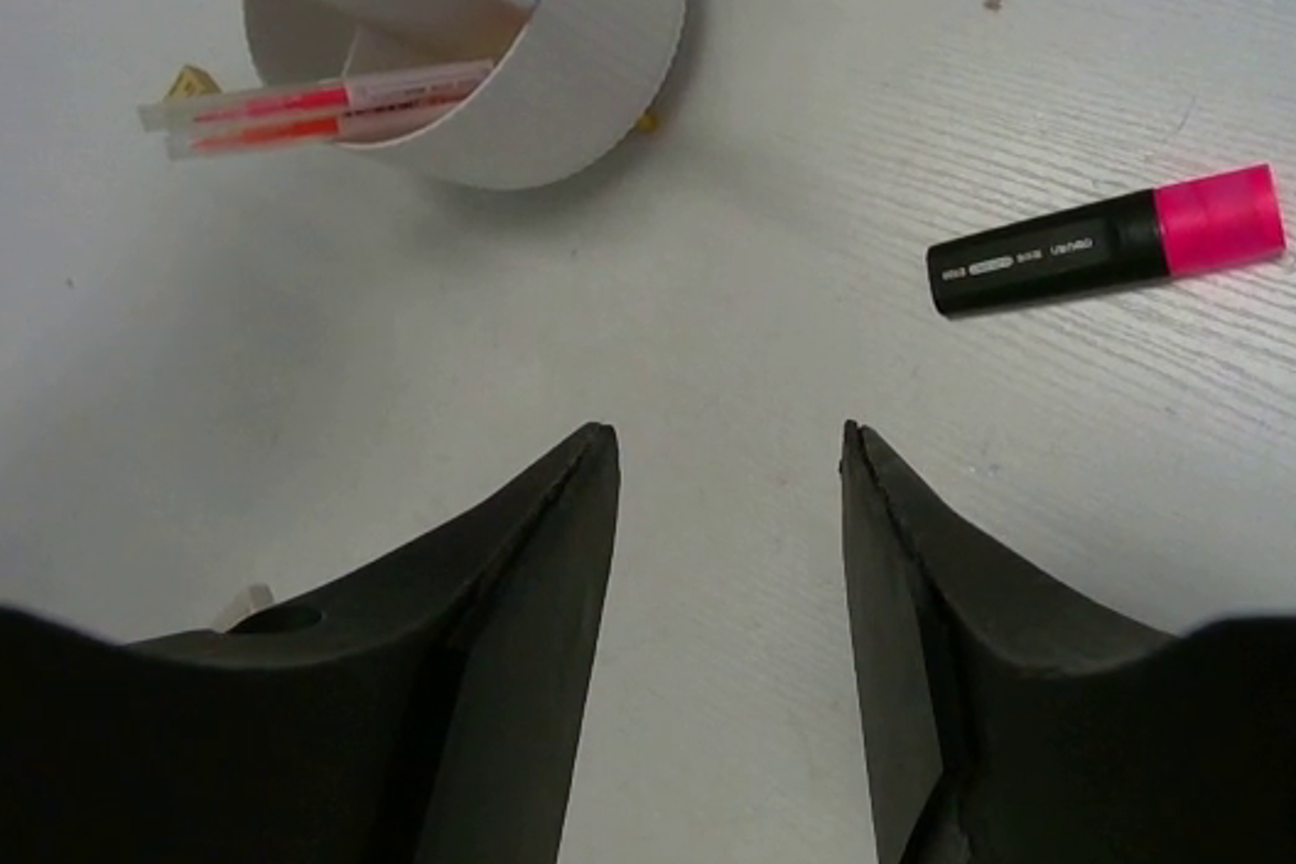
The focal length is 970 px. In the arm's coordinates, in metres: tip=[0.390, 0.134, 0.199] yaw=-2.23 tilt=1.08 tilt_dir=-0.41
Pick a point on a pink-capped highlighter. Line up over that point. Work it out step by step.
Pink-capped highlighter: pixel (1218, 222)
Where the gripper would land: (991, 464)
Offset right in the image: about 0.072 m
Offset up in the image: about 0.069 m
Image right, in the arm's axes = (cos(yaw), sin(yaw)) = (cos(-2.23), sin(-2.23)) = (-0.612, -0.790)
Image up, in the arm's axes = (-sin(yaw), cos(yaw)) = (0.790, -0.612)
Move = offset right * image right + offset up * image up = 0.072 * (-0.612, -0.790) + 0.069 * (0.790, -0.612) = (0.010, -0.099) m
Target = tip + move = (0.390, 0.134) + (0.010, -0.099) = (0.400, 0.035) m
Distance to move = sqrt(0.010^2 + (-0.099)^2) = 0.100 m
Lined up to begin with (within 0.02 m)? 0.100 >= 0.02, so no
